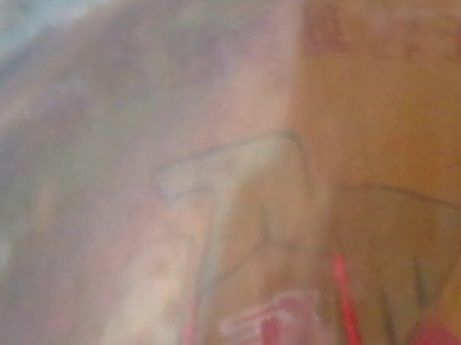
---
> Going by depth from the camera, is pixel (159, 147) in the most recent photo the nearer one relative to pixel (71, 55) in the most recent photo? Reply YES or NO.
YES
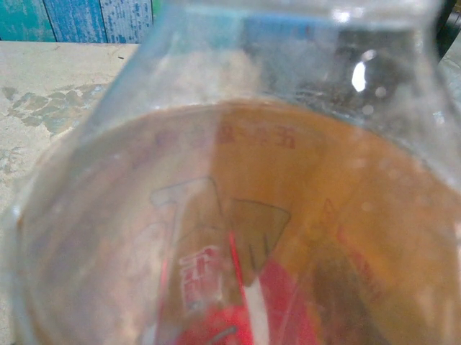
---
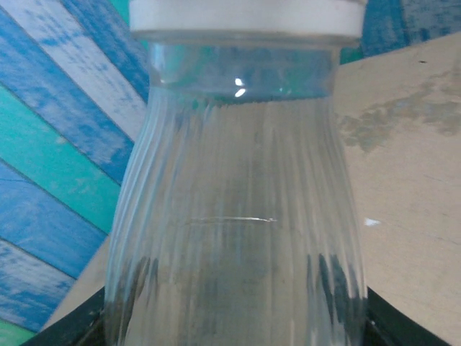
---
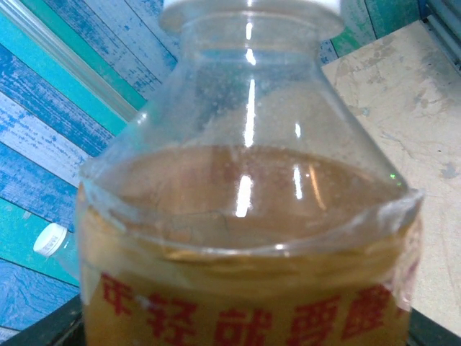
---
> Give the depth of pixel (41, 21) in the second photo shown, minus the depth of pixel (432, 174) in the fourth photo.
126 mm
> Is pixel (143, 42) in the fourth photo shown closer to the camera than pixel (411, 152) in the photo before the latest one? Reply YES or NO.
NO
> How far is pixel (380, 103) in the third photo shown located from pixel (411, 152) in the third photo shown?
113 mm
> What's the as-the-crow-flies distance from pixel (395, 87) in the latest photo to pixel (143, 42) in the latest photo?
542 mm
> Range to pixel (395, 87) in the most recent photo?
432 mm
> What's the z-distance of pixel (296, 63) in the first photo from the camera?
242 mm
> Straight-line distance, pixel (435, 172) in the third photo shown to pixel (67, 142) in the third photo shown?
573 mm
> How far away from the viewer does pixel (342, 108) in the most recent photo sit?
460 mm
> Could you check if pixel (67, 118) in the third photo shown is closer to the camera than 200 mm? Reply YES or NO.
NO
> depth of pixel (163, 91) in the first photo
247 mm
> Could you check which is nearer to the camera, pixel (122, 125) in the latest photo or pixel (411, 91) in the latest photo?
pixel (411, 91) in the latest photo
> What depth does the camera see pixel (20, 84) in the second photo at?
319 mm
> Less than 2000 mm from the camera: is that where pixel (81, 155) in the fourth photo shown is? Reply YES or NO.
YES
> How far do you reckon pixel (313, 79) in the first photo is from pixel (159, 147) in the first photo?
60 mm
